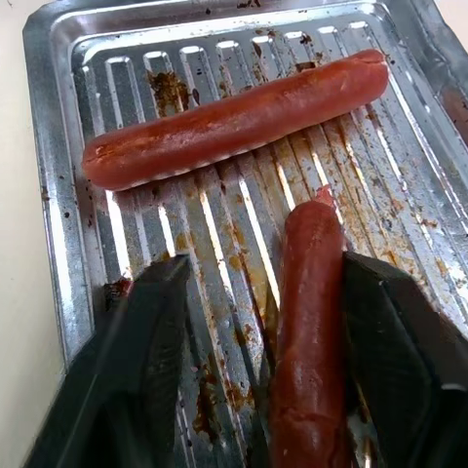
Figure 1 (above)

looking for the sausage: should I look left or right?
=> Left
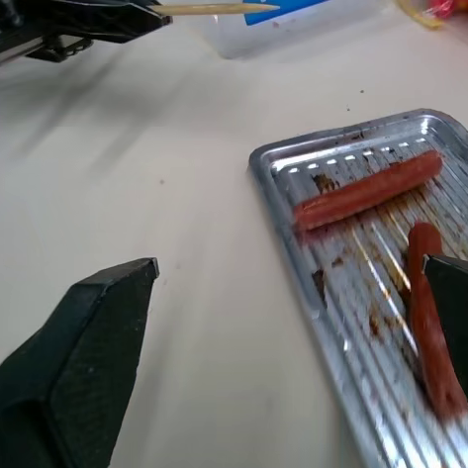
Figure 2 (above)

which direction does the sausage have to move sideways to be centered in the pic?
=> Left
